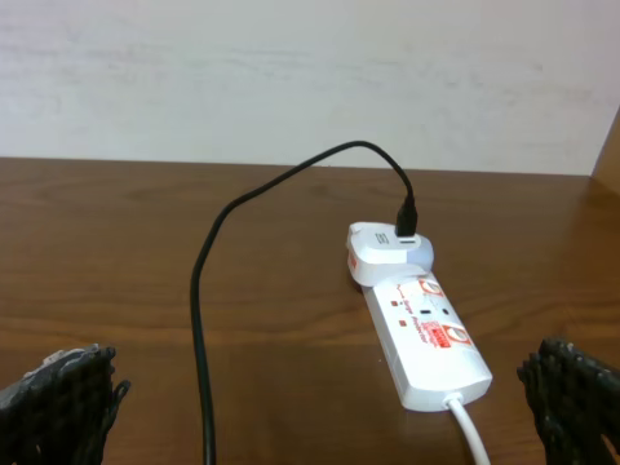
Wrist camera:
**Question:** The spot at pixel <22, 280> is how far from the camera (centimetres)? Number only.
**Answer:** 37.3

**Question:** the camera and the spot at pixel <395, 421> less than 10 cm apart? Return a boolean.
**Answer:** False

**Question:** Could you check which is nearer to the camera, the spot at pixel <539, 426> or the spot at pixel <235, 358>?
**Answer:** spot at pixel <539, 426>

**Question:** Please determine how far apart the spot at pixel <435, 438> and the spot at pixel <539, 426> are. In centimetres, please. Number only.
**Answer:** 20.0

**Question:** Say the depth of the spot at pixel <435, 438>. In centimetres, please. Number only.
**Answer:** 26.0

